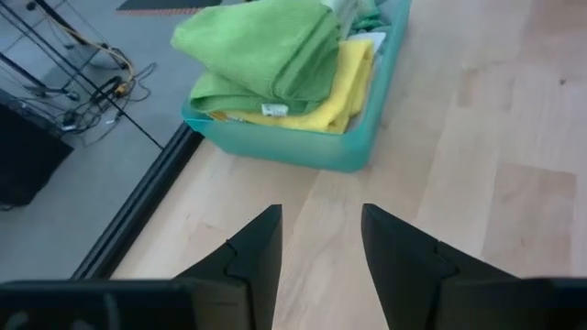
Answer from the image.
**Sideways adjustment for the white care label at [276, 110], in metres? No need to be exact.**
Left 0.03 m.

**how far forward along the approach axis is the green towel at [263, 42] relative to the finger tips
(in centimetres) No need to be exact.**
19 cm.

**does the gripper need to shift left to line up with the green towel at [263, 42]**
Yes.

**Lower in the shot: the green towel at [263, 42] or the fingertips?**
The fingertips.

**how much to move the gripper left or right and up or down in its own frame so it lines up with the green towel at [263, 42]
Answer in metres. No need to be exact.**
Left 0.04 m / up 0.07 m.

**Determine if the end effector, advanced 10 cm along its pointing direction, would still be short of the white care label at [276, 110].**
Yes.

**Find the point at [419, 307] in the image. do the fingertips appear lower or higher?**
Higher.

